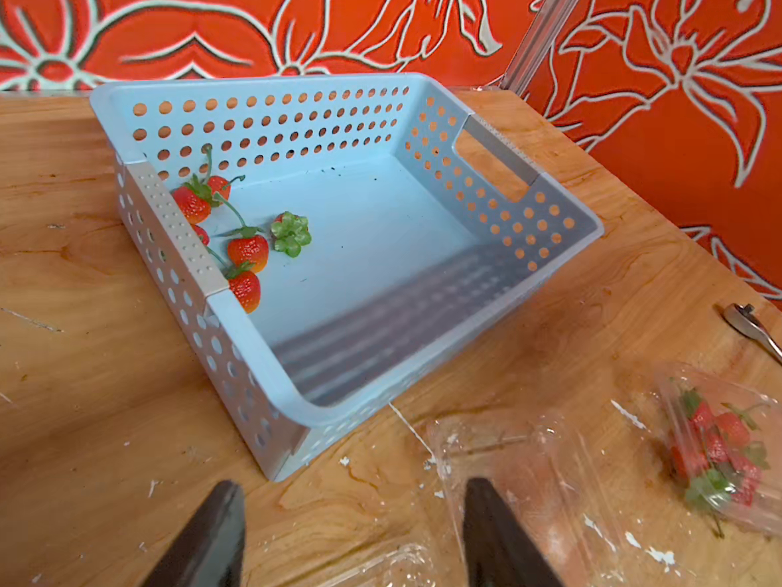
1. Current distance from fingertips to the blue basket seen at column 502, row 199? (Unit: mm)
323
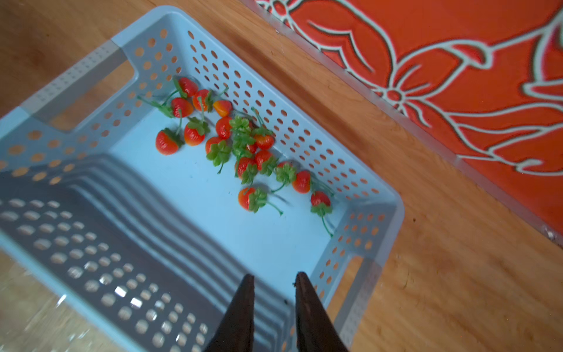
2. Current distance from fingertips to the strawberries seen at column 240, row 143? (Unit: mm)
169
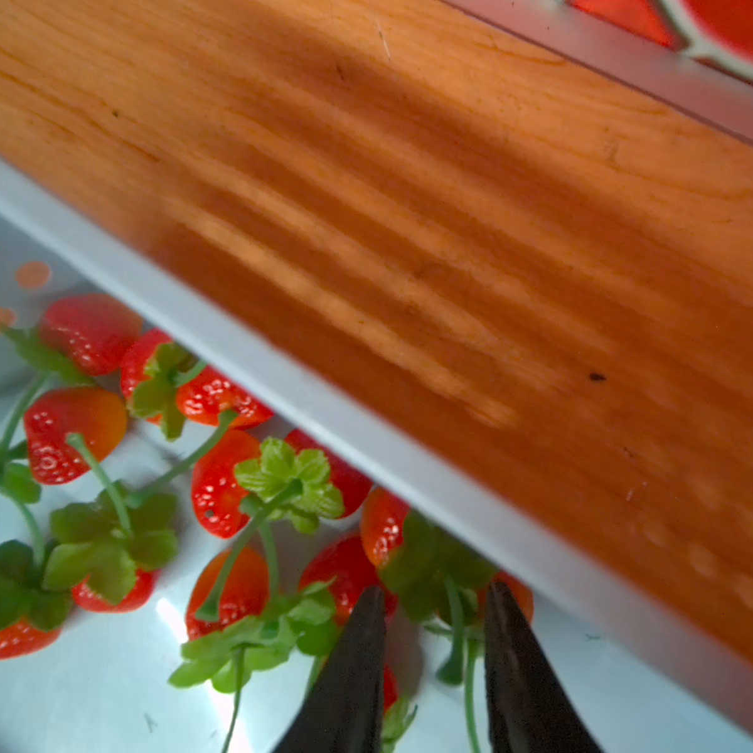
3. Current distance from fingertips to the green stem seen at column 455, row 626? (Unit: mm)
15
